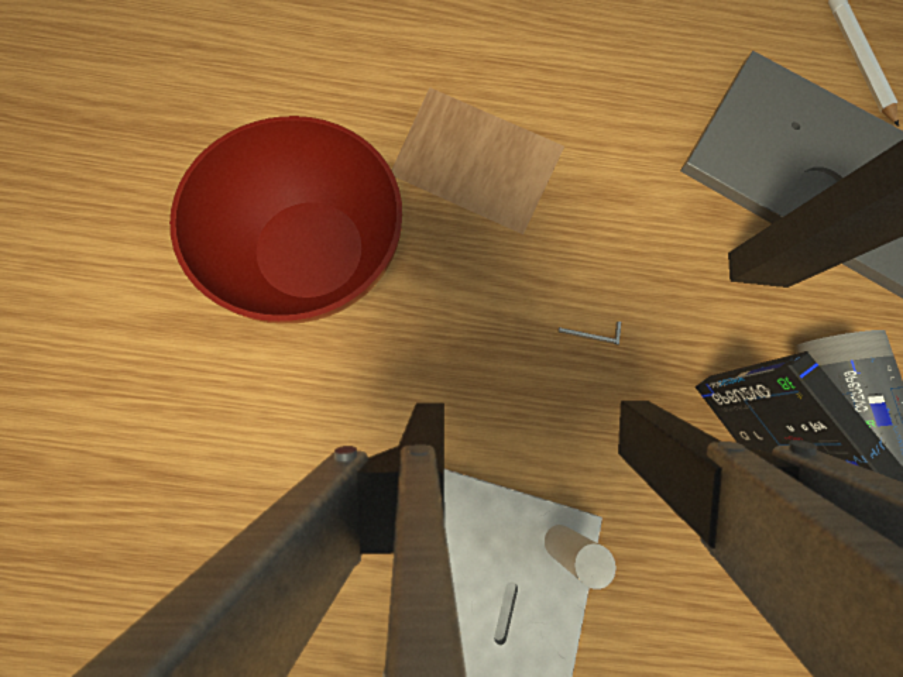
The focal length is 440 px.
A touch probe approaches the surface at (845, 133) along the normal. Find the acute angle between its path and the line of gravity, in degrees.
0 deg
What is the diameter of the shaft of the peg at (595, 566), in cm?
1.7 cm
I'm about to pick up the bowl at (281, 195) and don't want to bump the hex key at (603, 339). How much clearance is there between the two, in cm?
11.2 cm
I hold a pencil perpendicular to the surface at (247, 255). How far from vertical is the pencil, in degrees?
44 deg
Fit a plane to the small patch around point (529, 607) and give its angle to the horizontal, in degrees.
0 deg
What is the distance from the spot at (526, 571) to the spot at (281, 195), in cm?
26.2 cm
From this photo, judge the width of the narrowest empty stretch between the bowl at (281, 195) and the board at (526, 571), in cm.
10.1 cm
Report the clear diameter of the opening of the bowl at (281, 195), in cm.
11.4 cm
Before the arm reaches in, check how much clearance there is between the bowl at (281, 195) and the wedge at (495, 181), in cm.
3.4 cm
